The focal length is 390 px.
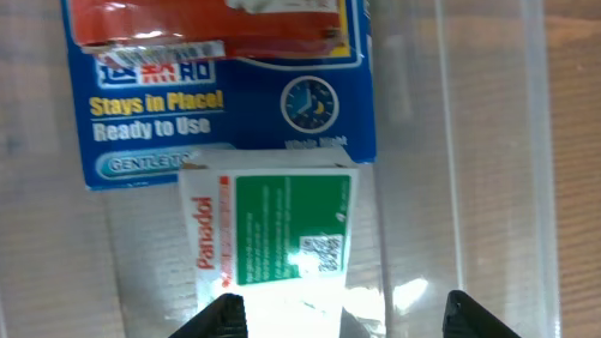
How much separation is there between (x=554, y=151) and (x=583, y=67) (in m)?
0.047

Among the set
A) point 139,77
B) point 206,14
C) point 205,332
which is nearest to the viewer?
point 205,332

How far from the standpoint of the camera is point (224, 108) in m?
0.135

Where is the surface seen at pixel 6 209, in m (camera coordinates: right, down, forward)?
(-0.114, 0.016, 0.161)

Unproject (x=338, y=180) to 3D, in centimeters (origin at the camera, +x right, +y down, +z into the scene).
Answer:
(1.2, 0.3, 11.6)

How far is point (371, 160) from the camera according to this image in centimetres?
14.3

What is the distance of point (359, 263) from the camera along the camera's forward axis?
0.179 metres

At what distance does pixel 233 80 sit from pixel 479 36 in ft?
0.406

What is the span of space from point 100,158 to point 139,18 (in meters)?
0.052

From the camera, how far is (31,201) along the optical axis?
0.532 ft

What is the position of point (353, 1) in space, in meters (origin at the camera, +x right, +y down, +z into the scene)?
(0.019, -0.061, 0.141)

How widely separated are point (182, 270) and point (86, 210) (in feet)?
0.148

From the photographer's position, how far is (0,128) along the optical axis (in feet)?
0.525

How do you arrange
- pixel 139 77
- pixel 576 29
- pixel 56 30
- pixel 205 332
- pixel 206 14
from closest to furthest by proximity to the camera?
pixel 205 332, pixel 206 14, pixel 139 77, pixel 56 30, pixel 576 29

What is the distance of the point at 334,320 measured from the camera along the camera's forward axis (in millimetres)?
129

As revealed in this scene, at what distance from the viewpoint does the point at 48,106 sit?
16.2 cm

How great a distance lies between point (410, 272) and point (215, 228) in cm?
10.9

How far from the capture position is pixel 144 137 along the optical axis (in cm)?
13.2

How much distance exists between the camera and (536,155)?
0.188 meters

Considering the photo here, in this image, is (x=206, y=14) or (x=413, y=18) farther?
(x=413, y=18)

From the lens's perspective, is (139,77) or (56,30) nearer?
(139,77)

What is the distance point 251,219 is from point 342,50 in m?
0.070

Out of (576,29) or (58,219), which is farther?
(576,29)
